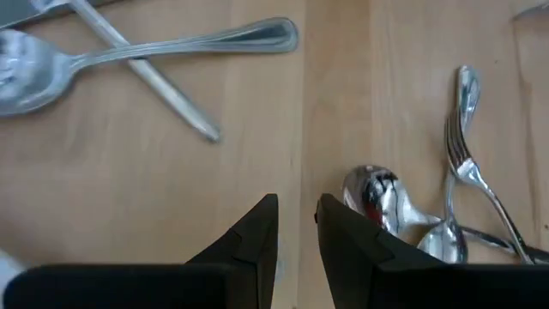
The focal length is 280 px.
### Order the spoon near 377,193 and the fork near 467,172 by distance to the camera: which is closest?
The spoon is closer.

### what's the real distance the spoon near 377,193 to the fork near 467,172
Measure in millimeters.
Looks like 88 mm.

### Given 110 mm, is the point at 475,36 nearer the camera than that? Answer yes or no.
No

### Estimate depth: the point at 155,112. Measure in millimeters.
Its depth is about 139 mm.

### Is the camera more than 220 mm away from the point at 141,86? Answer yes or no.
No

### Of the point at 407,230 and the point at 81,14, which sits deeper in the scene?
The farther one is the point at 407,230.

